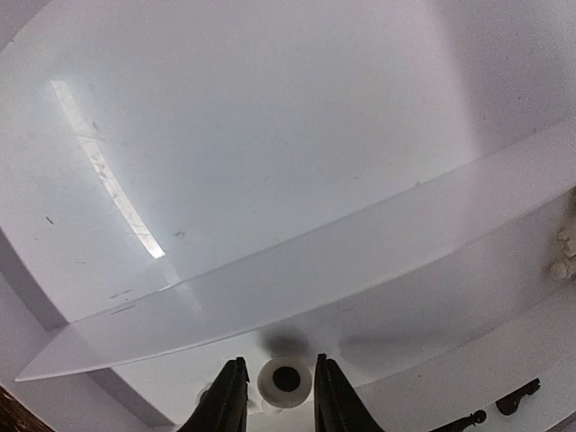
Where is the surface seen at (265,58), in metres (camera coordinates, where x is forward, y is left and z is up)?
(0.068, 0.004, 0.038)

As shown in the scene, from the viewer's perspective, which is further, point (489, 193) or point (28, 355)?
point (28, 355)

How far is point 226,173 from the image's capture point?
3.11 inches

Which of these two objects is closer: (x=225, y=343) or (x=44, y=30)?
(x=44, y=30)

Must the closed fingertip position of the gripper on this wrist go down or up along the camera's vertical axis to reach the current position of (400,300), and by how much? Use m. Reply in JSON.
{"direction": "up", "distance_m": 0.024}

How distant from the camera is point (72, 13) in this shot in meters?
0.060

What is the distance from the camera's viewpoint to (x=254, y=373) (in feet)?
0.361

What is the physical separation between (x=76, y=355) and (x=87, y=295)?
2.5 centimetres

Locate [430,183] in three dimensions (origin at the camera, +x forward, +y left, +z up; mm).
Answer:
(77, -41, 9)

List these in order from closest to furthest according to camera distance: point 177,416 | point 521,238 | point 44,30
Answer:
point 44,30, point 521,238, point 177,416

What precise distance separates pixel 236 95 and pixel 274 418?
125 mm

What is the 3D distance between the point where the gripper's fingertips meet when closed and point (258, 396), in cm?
3.1

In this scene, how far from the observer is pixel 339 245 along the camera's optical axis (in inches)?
2.84

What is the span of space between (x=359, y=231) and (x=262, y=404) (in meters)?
0.089

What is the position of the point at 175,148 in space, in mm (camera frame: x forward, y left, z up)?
(76, 27, 18)

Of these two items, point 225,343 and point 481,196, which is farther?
point 225,343

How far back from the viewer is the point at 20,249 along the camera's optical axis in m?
0.090

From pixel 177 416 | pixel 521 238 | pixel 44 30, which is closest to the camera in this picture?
pixel 44 30

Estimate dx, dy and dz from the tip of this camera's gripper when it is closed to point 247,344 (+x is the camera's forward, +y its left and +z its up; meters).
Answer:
(0.010, 0.012, 0.006)

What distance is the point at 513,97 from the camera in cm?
6.8

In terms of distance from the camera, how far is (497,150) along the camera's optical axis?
7.5 centimetres

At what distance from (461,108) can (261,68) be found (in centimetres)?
5.4

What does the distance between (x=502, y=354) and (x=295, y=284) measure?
3.92 inches

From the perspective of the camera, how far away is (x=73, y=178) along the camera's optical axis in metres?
0.079

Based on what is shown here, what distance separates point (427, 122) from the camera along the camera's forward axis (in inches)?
2.87

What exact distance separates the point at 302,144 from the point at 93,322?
0.096 meters

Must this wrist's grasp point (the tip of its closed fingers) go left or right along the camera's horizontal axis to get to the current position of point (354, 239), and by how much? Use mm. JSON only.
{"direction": "right", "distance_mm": 17}
